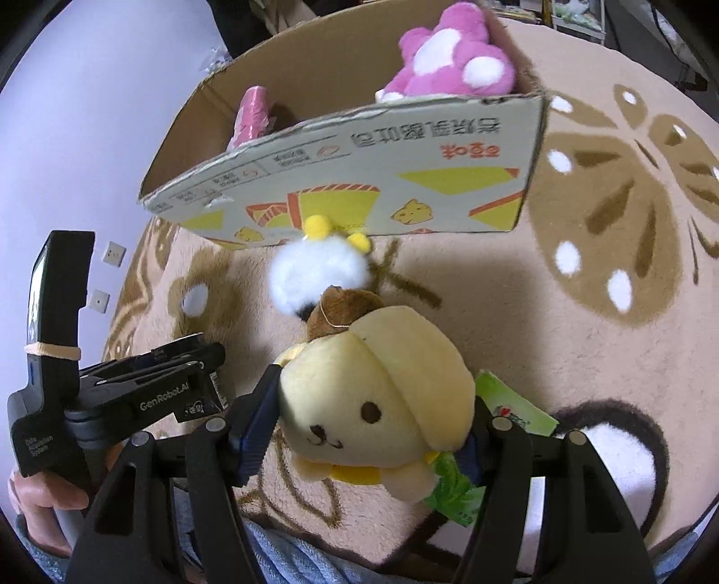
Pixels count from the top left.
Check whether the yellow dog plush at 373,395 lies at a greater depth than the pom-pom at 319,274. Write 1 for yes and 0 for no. 0
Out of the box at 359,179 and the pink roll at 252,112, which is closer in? the box
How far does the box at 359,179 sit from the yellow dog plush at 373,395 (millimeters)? about 96 millimeters
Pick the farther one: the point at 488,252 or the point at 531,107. the point at 488,252
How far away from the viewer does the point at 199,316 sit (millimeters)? about 231 millimeters
